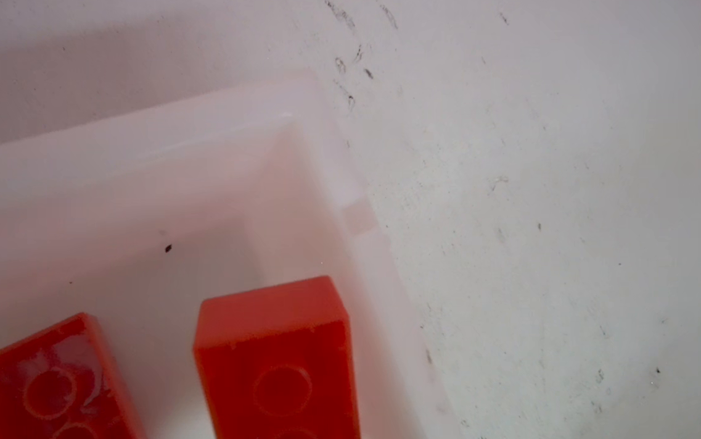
Range to the surface at [74, 142]? In centimeters, please. Digits only. -> 7.6
The surface at [187, 252]: less than 20 centimeters from camera? -> Yes
What is the distance between the camera and the surface at [392, 320]? In centimeters, please. Digits only. -> 9.6
please estimate depth for the surface at [239, 137]
In centimeters, please. Digits only. -> 9.3
Does the surface at [460, 321] lie farther from the camera than the surface at [422, 355]? -> Yes
How far is the surface at [317, 336] from me, looking through this camera? In centimeters, please. Digits only. -> 8.0
